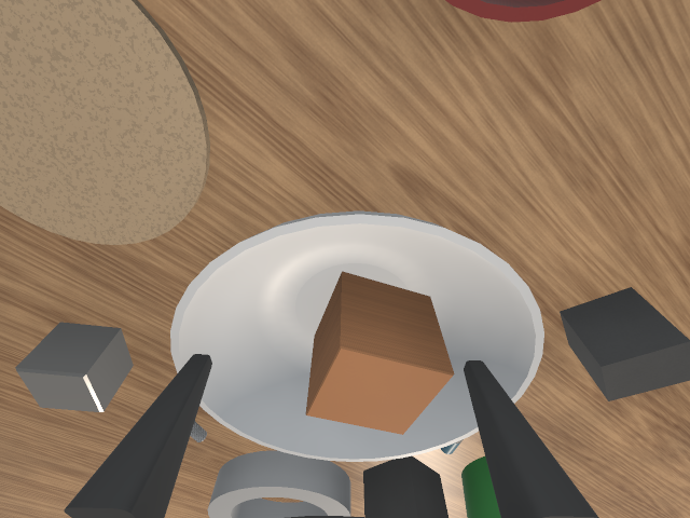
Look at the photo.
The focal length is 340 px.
The block at (403, 490) — how far ahead of the fingertips along the approach axis? 1.4 cm
Does the bowl at (289, 307) appear on the right-hand side relative to the gripper? no
Estimate how far the cube at (77, 367) sits to the left or right of the gripper tips. 12.2 cm to the left
On which side, left or right, of the fingers is point (96, 77)? left
